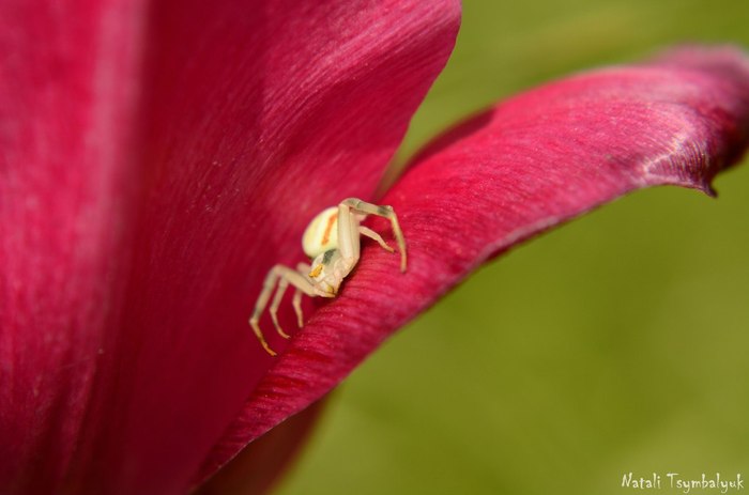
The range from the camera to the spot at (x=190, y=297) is thirteen centimetres.
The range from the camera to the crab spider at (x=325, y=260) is thirteen centimetres.
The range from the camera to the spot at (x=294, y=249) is fourteen centimetres.
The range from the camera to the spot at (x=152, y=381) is thirteen centimetres.
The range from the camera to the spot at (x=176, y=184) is twelve centimetres.
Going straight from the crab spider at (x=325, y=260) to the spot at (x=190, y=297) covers one centimetre.
